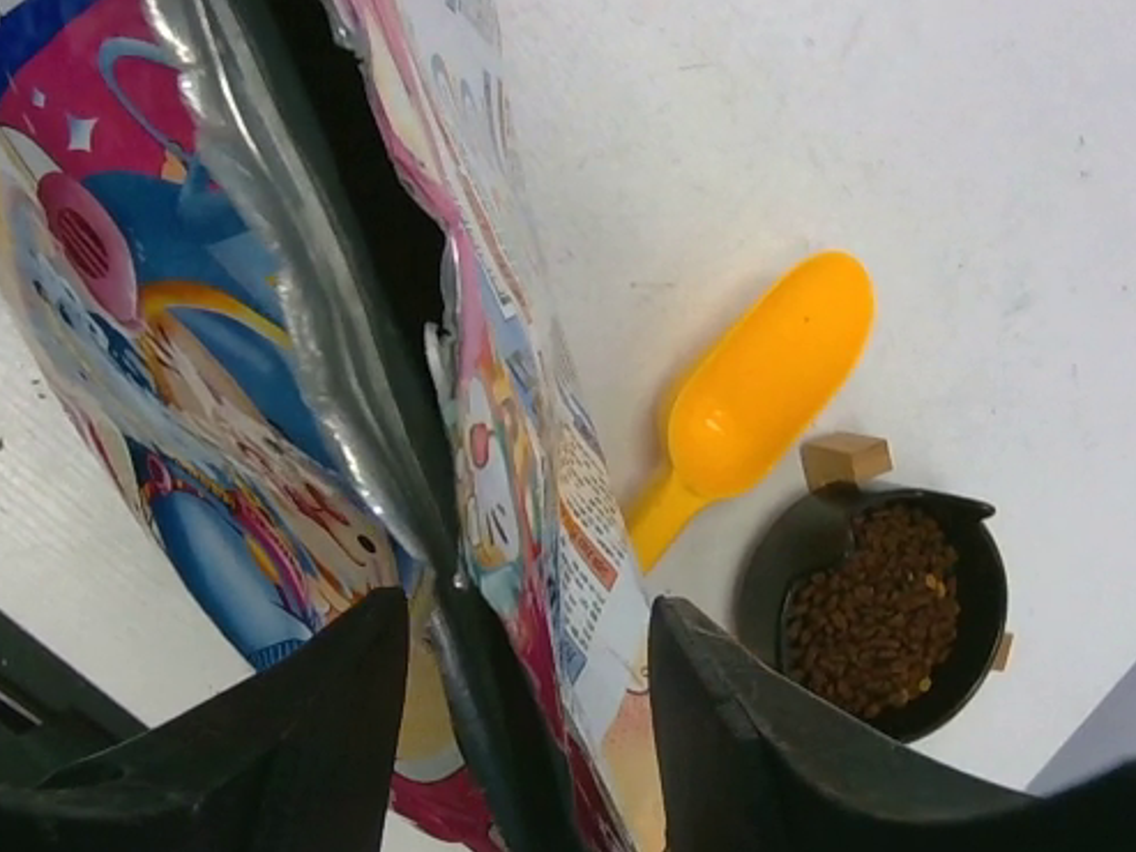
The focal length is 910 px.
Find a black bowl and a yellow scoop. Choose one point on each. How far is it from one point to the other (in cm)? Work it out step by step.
Black bowl: at (809, 542), depth ~ 41.7 cm
Yellow scoop: at (777, 364), depth ~ 39.6 cm
Difference in the image plane ~ 8.1 cm
Depth difference = 41.7 - 39.6 = 2.1 cm
Distance = sqrt(difference in the image plane**2 + depth difference**2) = sqrt(8.1**2 + 2.1**2) = 8.4 cm
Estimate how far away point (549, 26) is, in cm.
38.8
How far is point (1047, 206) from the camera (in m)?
0.48
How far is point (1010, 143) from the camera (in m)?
0.47
